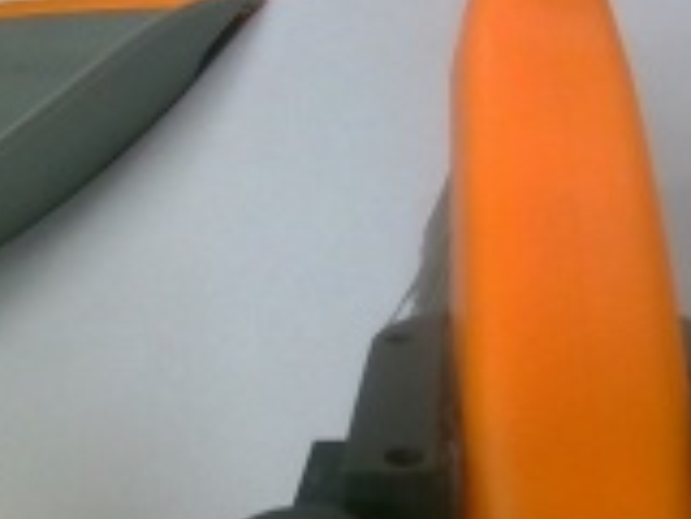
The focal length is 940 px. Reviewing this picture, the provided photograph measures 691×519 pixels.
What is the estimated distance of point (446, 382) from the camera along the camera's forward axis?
0.294 feet

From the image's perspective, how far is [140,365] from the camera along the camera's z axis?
0.214 m

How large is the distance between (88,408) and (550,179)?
15.0cm

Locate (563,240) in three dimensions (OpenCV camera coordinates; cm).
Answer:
(2.1, -0.2, 8.7)

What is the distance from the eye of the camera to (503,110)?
0.310 ft

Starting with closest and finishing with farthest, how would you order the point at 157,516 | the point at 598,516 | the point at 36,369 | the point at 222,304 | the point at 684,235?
the point at 598,516 < the point at 684,235 < the point at 157,516 < the point at 222,304 < the point at 36,369

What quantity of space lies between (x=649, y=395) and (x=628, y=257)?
0.53 inches

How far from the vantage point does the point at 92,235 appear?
0.258m

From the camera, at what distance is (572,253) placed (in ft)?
0.282

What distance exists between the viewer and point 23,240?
0.274 m

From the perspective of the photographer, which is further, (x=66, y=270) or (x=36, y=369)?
(x=66, y=270)

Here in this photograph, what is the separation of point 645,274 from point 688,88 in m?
0.110

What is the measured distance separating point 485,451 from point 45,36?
30.0cm

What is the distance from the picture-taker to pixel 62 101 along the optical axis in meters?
0.253

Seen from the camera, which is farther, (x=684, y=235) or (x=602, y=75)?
(x=684, y=235)

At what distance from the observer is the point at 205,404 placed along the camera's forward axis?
0.639ft

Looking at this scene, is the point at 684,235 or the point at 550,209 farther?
the point at 684,235

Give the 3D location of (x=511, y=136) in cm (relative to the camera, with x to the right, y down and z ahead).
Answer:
(1.7, -1.2, 9.3)

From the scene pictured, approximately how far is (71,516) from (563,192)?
0.142 meters

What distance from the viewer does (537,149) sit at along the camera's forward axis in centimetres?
9.2

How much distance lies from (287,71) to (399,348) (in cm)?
17.4

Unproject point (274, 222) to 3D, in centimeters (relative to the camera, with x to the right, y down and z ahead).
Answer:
(-1.5, -0.8, 22.2)

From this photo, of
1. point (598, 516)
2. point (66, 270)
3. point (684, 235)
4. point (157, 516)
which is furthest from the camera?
point (66, 270)
